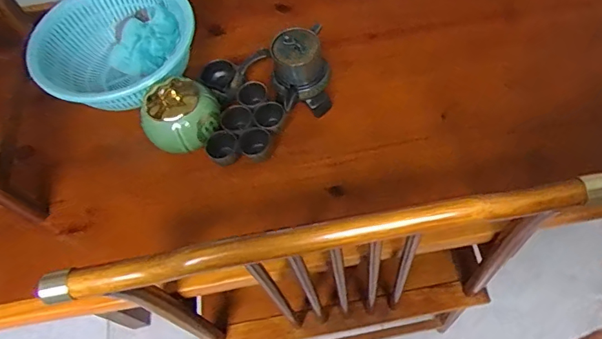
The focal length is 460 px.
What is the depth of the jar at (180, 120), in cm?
81.5
